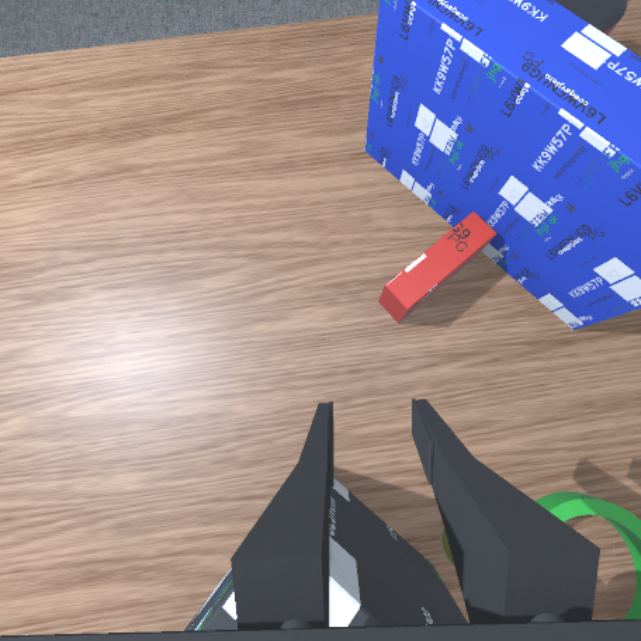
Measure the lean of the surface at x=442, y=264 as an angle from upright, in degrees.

90 degrees.

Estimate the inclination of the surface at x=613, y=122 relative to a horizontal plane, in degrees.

0 degrees.

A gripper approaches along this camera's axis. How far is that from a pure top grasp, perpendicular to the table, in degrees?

12 degrees.

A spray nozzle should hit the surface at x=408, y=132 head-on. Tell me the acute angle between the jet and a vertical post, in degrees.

90 degrees.

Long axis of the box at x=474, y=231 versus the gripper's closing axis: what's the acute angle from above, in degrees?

38 degrees.

